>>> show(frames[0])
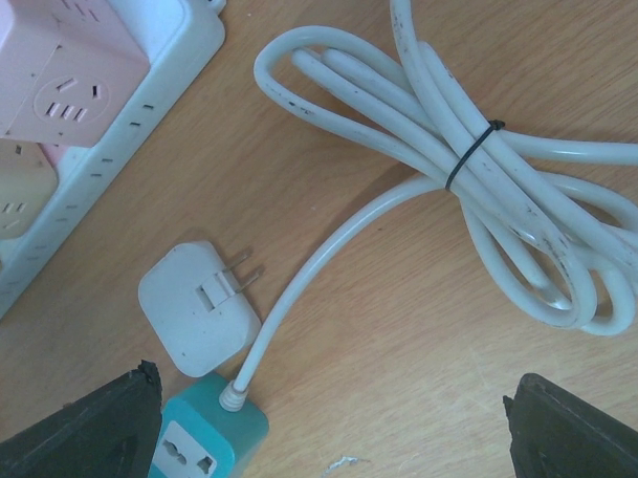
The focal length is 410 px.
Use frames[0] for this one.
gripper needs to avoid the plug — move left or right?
Right.
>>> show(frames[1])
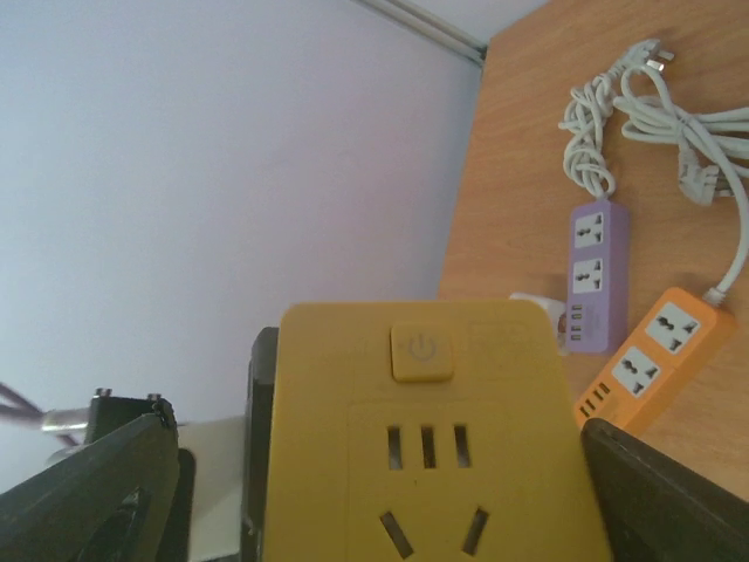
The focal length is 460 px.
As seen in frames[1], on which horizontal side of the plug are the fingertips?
Left.
